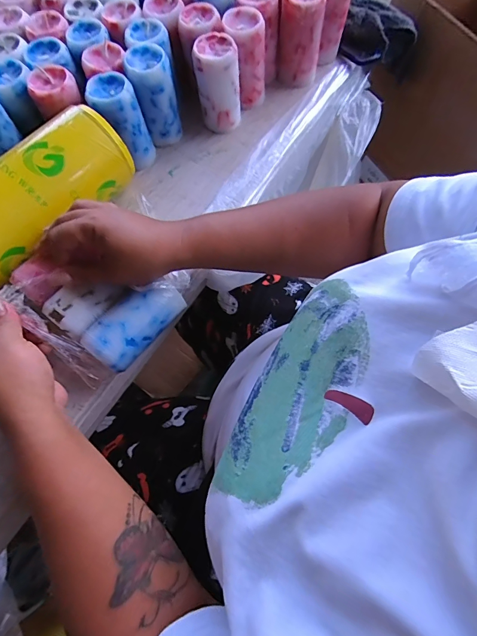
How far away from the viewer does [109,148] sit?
0.375m

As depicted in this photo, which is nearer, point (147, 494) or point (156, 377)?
point (147, 494)

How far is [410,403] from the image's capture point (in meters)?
0.184

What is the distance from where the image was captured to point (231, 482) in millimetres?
222

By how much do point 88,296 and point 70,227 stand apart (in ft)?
0.218

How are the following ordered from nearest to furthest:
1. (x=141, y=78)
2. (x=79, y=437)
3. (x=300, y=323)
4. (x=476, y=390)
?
(x=476, y=390)
(x=300, y=323)
(x=79, y=437)
(x=141, y=78)

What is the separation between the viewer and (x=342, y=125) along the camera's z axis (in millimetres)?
521

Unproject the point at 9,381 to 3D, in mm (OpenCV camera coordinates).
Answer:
(-169, 47, 264)

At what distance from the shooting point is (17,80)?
15.35 inches

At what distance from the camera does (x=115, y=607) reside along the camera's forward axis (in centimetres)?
24.4

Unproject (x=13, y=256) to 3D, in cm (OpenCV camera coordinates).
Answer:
(-22.1, -6.1, 35.0)

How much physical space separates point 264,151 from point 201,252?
0.222 meters

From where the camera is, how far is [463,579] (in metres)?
0.129

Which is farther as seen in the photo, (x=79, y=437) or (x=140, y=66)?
(x=140, y=66)

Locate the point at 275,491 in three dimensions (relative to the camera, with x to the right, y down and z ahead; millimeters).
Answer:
(21, 97, 200)

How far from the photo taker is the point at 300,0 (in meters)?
0.417

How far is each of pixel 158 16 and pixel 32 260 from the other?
330mm

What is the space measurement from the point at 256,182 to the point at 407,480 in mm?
369

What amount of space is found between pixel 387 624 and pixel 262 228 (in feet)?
0.902

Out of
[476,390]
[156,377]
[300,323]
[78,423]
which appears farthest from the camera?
[156,377]

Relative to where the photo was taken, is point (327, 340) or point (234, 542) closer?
point (234, 542)

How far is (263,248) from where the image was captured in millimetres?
325

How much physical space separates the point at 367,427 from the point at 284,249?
0.182m
